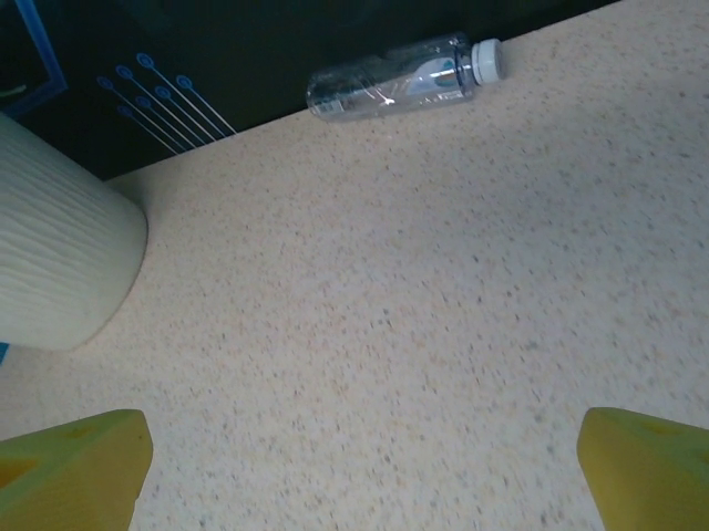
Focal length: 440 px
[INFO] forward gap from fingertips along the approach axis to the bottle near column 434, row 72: 13 inches.
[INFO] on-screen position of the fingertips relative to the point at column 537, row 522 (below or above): Above.
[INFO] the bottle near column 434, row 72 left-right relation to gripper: Right.
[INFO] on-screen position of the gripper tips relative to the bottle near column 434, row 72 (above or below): Below.
